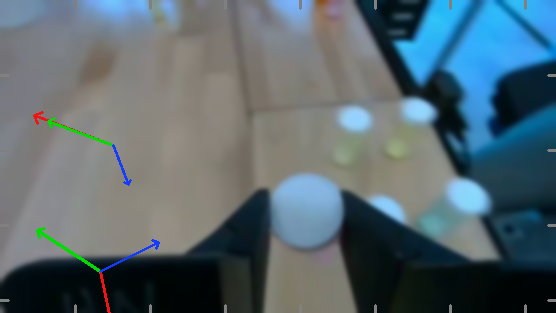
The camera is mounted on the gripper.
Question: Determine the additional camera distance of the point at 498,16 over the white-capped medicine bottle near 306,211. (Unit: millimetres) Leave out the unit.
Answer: 1913

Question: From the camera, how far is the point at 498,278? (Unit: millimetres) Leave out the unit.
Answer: 39

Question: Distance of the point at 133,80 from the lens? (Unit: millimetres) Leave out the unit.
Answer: 419

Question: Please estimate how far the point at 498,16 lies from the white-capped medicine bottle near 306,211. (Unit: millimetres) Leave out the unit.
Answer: 2683

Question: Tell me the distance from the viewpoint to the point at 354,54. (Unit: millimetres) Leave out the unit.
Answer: 457

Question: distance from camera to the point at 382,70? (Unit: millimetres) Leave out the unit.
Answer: 434

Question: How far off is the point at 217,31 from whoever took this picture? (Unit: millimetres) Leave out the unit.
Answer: 489

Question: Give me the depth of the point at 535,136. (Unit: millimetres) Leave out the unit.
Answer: 583

